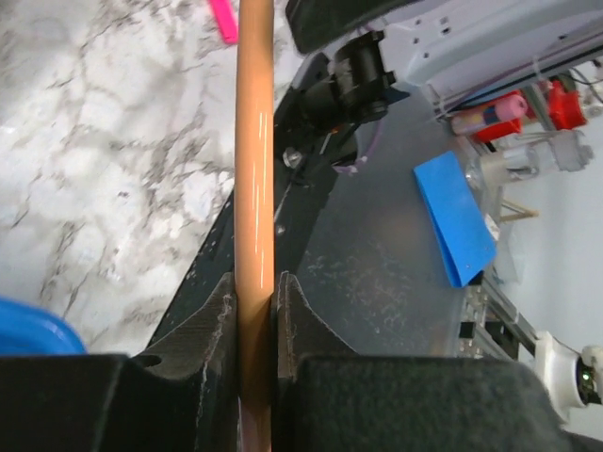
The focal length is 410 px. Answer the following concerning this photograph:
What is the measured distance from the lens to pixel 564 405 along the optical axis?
827 mm

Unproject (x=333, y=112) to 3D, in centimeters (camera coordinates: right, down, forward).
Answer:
(3.9, -14.2, 51.5)

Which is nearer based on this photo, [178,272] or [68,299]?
[68,299]

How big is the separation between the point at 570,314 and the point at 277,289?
2.420m

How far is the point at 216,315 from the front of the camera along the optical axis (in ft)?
0.323

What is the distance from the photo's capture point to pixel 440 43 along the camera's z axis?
406 millimetres

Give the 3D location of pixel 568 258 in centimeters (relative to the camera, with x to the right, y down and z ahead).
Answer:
(142.8, 17.5, 223.4)

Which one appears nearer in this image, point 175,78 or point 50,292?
point 50,292

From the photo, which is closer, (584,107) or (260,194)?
(260,194)

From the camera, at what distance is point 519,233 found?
2490mm

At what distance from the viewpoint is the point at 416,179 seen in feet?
2.384

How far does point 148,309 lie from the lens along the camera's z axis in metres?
0.373

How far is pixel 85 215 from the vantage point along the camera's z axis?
13.70 inches

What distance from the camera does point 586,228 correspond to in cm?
225.8

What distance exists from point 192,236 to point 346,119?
0.809ft

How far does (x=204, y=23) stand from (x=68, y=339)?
1.293ft

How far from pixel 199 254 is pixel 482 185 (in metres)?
0.690

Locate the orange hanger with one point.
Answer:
(255,141)
